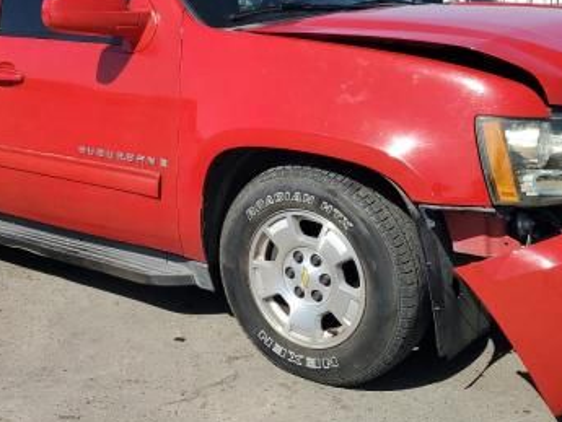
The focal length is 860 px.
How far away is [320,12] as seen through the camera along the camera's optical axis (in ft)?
12.2

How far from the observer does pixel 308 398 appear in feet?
10.4

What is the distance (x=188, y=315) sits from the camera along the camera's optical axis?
156 inches

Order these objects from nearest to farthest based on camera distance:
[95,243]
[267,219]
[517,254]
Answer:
1. [517,254]
2. [267,219]
3. [95,243]

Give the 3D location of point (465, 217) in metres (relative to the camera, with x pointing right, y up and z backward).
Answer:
(0.60, -0.02, -2.87)

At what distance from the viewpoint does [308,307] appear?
3.20 meters

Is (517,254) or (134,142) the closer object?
(517,254)

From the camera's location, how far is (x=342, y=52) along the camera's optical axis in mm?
2930

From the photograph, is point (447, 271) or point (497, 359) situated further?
point (497, 359)

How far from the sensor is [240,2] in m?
3.55

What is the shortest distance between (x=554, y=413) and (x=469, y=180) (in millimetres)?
793

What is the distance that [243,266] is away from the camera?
3311 millimetres

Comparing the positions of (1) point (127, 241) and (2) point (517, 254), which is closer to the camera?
(2) point (517, 254)

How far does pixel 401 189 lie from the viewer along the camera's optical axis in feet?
9.34

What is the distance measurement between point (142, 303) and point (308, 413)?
1.29m

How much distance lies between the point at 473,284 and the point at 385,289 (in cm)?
34

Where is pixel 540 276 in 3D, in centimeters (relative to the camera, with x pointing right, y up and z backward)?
(76, -19, -262)

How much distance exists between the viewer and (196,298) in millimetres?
4170

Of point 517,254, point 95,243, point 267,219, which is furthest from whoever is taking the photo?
point 95,243

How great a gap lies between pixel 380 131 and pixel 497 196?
1.38 ft

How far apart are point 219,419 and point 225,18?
1.53 metres

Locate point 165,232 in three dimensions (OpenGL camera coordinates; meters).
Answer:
(-0.47, -0.09, -3.52)

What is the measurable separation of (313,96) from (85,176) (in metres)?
1.20
